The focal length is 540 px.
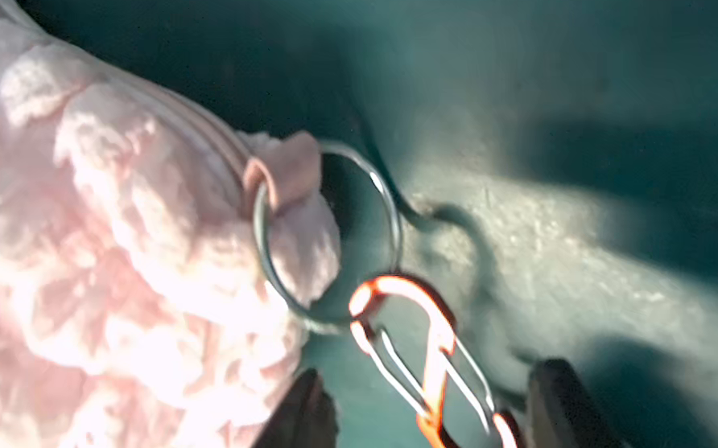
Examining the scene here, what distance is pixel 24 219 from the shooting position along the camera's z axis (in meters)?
0.13

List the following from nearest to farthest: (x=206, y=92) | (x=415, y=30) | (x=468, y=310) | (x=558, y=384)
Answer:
(x=558, y=384), (x=415, y=30), (x=468, y=310), (x=206, y=92)

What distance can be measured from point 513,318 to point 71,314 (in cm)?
10.1

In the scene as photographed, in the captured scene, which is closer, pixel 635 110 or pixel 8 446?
pixel 635 110

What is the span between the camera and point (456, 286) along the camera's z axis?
0.458 feet

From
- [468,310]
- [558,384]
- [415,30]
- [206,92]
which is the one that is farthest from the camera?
[206,92]

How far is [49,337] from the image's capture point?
13.3 centimetres

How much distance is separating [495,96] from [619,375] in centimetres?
6.5

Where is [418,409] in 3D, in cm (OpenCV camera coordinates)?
(1.8, 4.5, 16.1)

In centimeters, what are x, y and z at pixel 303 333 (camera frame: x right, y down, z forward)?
(-1.3, 2.3, 14.5)

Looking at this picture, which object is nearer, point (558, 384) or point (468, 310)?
point (558, 384)

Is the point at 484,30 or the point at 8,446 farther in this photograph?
the point at 8,446

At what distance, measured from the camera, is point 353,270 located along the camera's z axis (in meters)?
0.16

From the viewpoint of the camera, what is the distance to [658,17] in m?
0.09

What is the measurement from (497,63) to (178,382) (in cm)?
9.9

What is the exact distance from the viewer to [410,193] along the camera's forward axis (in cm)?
13.6

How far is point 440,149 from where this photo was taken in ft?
0.41

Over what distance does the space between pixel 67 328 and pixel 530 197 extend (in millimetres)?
106

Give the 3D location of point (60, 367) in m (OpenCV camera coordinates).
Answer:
(-0.066, 0.028, 0.139)

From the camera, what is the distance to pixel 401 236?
5.62 inches

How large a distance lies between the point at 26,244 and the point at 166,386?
0.139 ft

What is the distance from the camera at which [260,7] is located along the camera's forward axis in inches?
5.44

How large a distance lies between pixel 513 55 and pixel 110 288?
0.338 ft
